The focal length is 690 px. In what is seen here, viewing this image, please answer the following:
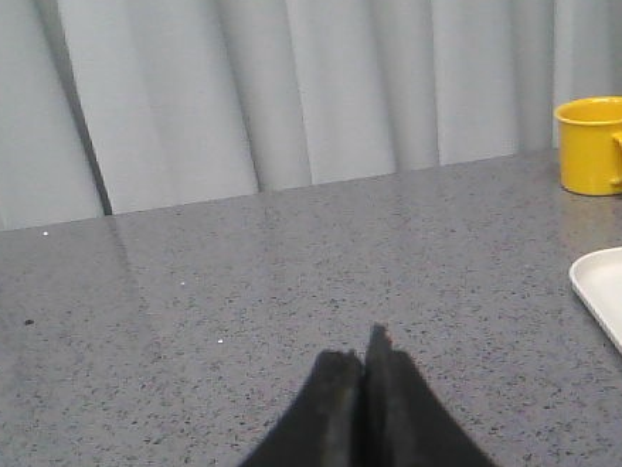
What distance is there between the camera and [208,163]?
2.325ft

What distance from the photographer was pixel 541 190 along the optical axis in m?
0.614

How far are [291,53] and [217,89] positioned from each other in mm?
79

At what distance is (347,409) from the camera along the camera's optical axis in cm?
9.3

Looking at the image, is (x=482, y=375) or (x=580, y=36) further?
(x=580, y=36)

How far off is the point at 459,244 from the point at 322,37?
25.1cm

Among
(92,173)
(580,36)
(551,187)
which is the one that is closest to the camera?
(551,187)

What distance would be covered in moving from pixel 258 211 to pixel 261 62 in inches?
5.73

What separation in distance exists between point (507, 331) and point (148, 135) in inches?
16.59

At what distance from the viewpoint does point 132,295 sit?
553 mm

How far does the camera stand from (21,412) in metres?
0.432

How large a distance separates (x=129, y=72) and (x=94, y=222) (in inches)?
6.12

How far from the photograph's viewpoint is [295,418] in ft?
0.301

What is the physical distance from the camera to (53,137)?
699mm

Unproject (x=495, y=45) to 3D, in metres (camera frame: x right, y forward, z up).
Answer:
(0.179, 0.670, 0.183)

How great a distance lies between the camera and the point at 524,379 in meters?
0.374

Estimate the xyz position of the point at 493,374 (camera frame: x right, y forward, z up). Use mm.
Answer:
(103, 384, -79)

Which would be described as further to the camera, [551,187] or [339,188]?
[339,188]

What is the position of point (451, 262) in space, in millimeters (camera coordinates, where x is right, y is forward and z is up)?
(105, 515, -22)

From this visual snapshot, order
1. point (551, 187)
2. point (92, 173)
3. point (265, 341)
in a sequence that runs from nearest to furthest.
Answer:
point (265, 341)
point (551, 187)
point (92, 173)

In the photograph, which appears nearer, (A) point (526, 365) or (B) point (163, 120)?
(A) point (526, 365)

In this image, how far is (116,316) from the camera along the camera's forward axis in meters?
0.525

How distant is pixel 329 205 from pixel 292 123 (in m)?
0.102
